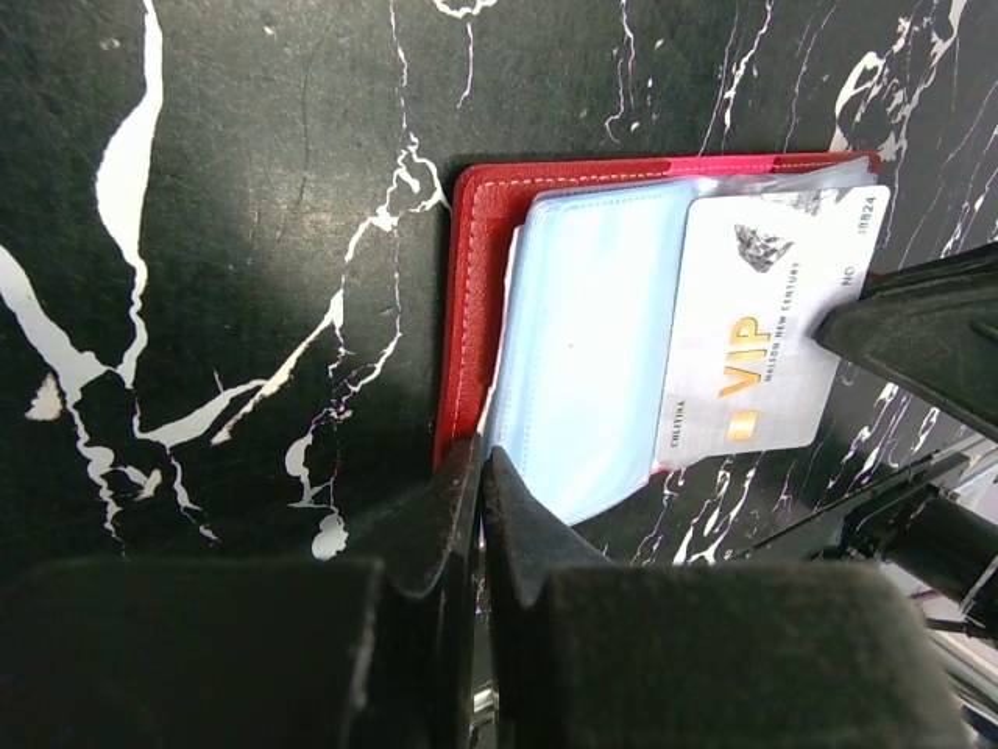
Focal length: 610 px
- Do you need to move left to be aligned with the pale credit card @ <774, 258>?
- No.
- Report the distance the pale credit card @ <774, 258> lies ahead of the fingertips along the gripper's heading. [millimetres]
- Approximately 50mm.
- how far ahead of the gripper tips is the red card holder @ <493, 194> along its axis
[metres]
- Approximately 0.022m.
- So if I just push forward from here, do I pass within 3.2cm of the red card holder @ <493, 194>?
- No.
